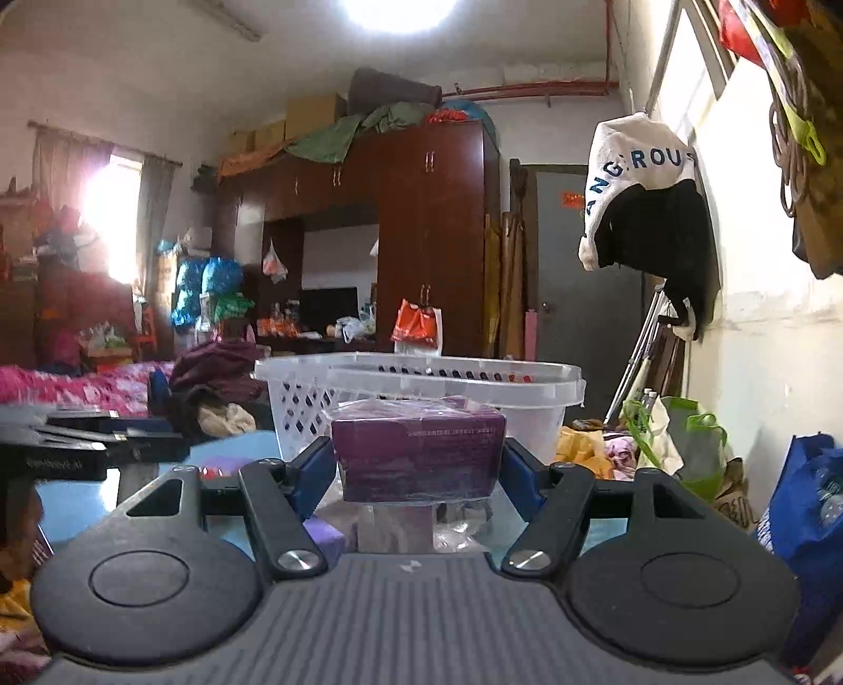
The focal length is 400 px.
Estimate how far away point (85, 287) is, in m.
2.194
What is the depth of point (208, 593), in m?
0.043
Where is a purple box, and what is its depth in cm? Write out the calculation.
Location: (399, 450)
Opposite edges: (335, 452), (501, 447)
Span in pixels = √((501 − 335)² + (452 − 447)²) = 166 px
Physical span ≈ 5.1 cm
Distance from the camera = focal length × physical span / span in pixels = 400 × 5.1 / 166 = 12.3 cm
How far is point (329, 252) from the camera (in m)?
3.396
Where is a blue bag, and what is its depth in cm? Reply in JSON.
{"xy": [224, 274], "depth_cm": 304.9}
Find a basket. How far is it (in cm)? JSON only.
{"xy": [533, 393], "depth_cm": 23.1}
